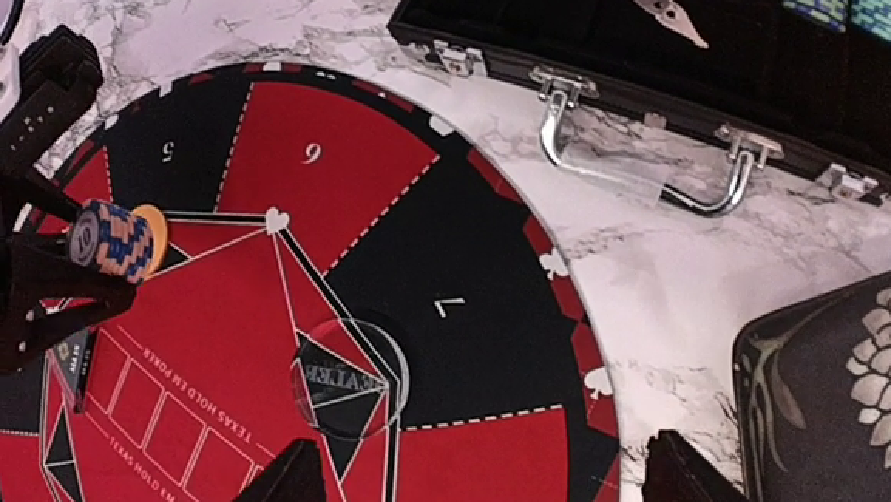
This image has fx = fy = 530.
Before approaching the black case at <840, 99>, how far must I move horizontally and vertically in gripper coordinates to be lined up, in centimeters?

right by 18.6 centimeters, then up by 3.3 centimeters

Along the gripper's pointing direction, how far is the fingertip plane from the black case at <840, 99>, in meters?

approx. 0.165 meters

